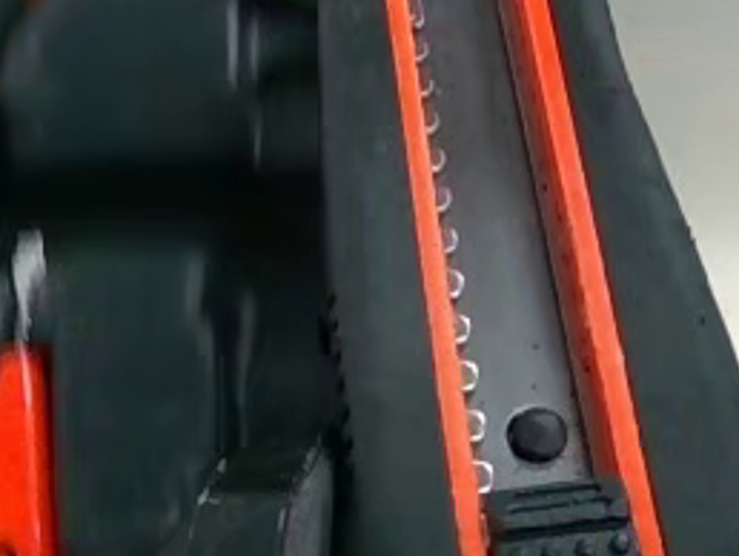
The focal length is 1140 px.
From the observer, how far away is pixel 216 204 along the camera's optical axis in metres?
0.15

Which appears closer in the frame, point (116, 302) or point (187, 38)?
point (116, 302)

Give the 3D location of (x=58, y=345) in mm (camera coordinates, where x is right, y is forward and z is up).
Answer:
(-36, 133, -8)

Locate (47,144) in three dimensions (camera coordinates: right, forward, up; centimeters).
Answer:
(-4.3, 15.6, 1.7)

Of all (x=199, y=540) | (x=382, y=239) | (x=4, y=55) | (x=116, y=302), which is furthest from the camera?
(x=4, y=55)

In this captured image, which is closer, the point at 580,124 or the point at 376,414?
the point at 376,414

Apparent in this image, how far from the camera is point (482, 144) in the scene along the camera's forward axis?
12.5 cm

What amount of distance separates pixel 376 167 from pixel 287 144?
0.121 feet

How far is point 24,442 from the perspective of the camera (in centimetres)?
12.4

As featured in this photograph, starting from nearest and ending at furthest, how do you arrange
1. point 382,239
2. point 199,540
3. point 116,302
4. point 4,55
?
point 199,540 → point 382,239 → point 116,302 → point 4,55

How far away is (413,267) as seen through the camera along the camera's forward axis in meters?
0.11

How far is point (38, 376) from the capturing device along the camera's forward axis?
13.1 cm

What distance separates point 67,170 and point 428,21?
52mm

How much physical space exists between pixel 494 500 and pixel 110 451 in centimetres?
5.0

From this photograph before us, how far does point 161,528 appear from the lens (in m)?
0.12

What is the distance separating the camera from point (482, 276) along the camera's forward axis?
11.3cm

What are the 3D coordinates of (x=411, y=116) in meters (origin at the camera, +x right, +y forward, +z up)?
(0.005, 0.123, 0.017)

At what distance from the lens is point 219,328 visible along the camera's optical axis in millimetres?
134

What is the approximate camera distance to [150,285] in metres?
0.14

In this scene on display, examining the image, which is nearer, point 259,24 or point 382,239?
point 382,239

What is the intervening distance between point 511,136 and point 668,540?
0.177ft
